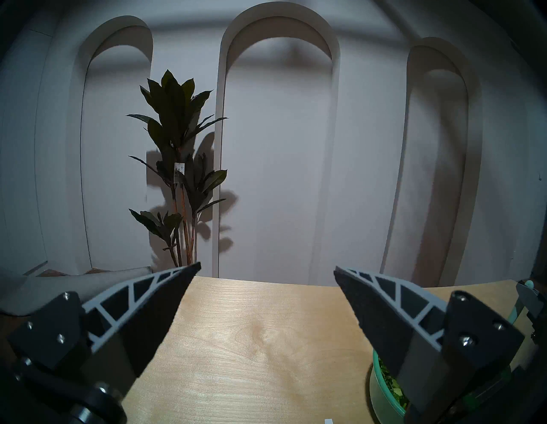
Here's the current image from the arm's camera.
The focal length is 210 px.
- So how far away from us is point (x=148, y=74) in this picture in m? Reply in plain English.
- Depth: 1.43 metres.
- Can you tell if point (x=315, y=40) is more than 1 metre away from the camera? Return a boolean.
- true
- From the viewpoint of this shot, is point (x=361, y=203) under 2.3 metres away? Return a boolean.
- true
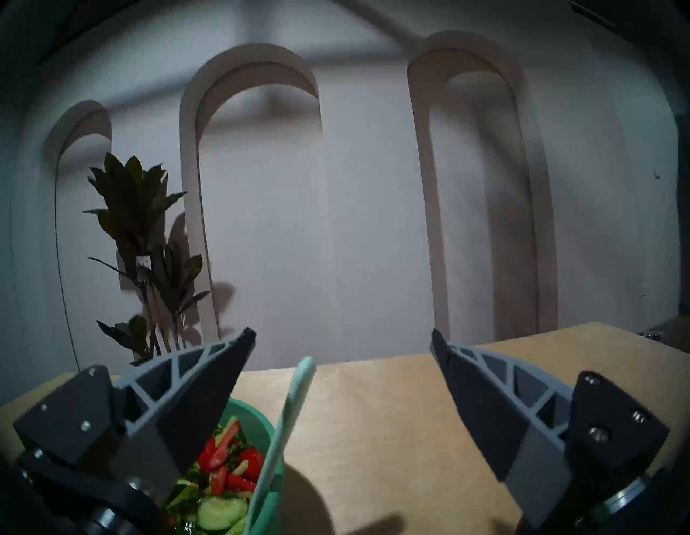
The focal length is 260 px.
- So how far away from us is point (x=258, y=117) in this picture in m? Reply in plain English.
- Depth: 1.52 metres.
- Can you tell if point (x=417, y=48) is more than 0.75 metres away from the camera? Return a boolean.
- true
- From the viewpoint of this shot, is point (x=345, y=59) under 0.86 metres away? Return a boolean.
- false
